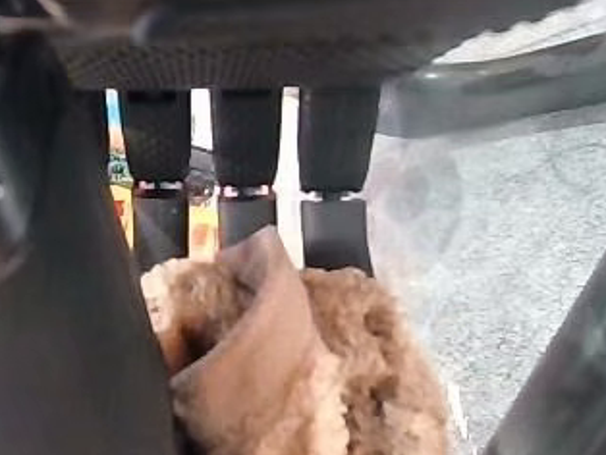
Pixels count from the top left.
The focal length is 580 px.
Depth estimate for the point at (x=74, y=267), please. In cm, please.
6.2

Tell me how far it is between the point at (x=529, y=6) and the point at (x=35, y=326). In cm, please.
6.3

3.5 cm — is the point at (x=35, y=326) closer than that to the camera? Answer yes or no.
no

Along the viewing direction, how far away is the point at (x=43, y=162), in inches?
2.2

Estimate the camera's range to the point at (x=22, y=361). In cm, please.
5.9

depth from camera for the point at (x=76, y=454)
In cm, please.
6.8

